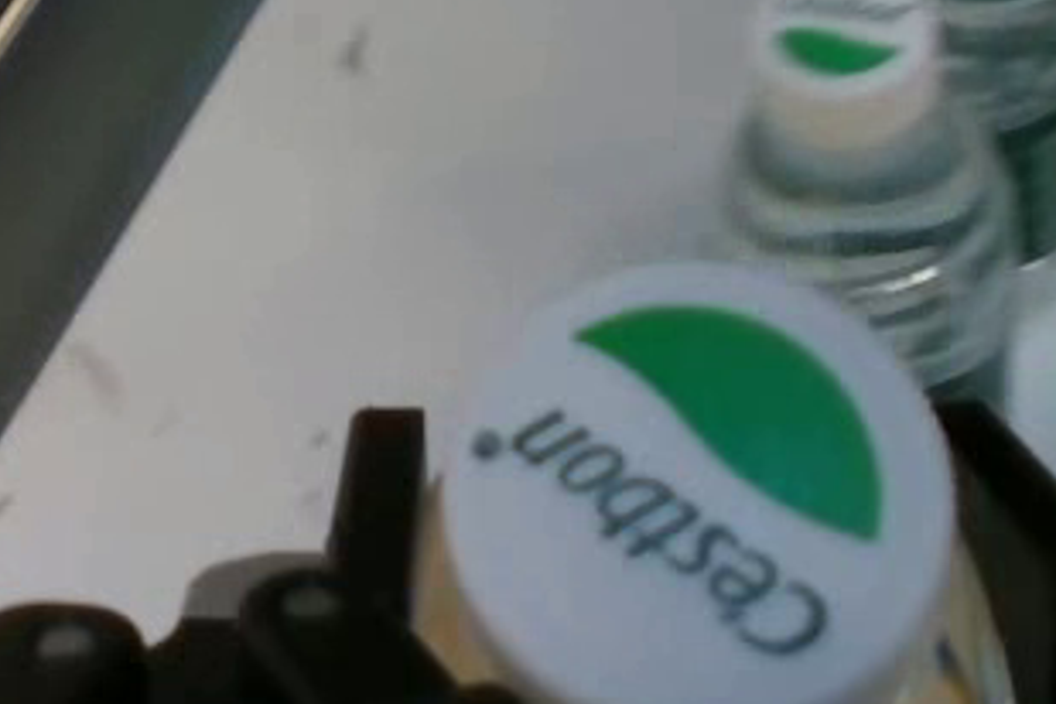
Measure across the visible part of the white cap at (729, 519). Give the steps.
Real span ≈ 3.6 cm
Endpoints: (445, 519), (951, 519)
Apparent span = 951 - 445 = 506 px
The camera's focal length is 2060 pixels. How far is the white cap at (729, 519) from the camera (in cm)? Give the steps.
Distance = focal length * real span / apparent span = 2060 * 3.6 / 506 = 14.7 cm
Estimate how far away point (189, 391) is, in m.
0.60
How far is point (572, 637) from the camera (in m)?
0.15
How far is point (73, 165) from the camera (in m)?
0.94
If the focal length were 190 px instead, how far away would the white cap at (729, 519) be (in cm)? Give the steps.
Distance = focal length * real span / apparent span = 190 * 3.6 / 506 = 1.4 cm
